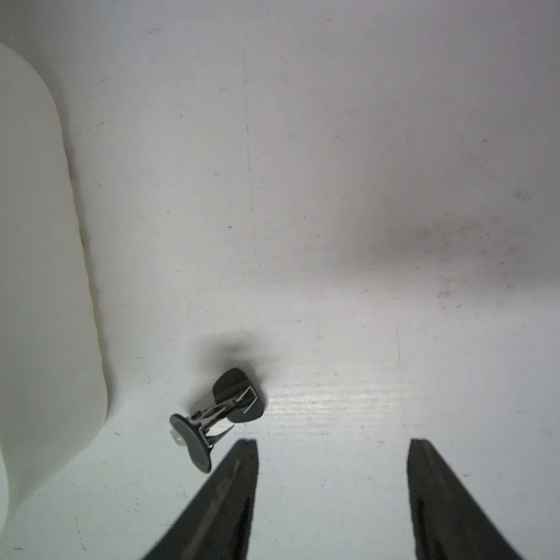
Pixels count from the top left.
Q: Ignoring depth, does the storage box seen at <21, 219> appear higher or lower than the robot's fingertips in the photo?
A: In the photo, the storage box seen at <21, 219> appears higher than the robot's fingertips.
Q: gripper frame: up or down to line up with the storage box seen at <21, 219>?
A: It's up in the gripper's frame.
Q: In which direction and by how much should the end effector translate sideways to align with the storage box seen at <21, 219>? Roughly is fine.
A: Best guess: 14 centimetres to the left.
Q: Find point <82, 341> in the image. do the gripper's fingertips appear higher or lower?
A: The gripper's fingertips are lower in the image.
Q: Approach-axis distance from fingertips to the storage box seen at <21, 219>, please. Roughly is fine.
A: Around 8 centimetres to go.
